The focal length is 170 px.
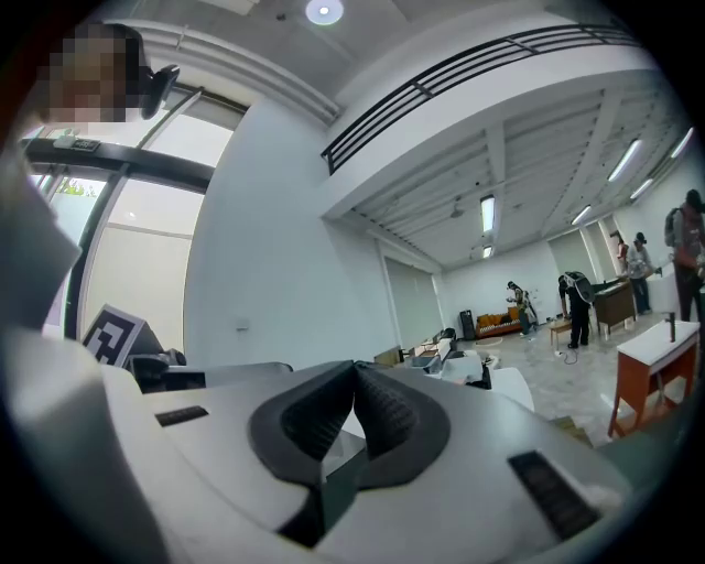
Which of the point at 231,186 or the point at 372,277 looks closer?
the point at 231,186

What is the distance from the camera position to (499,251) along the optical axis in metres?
4.708

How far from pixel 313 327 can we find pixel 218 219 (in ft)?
3.807

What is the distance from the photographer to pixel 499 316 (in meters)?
4.321

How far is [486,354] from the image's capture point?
258.2cm

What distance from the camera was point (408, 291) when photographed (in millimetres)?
3590

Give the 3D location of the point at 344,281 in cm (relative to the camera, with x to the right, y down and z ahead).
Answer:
(-11.2, 2.8, 185.2)

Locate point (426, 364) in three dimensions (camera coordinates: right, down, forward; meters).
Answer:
(0.958, 1.124, 1.949)

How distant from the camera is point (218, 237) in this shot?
99.1 cm

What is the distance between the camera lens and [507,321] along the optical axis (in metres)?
4.090

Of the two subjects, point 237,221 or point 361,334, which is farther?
point 361,334

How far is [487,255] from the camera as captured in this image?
13.139 ft

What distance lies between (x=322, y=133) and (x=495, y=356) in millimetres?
5378

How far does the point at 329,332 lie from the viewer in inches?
59.05

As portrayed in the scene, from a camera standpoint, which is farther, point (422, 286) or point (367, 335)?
point (422, 286)

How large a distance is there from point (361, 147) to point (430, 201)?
122.8 centimetres

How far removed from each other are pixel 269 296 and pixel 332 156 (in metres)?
2.218
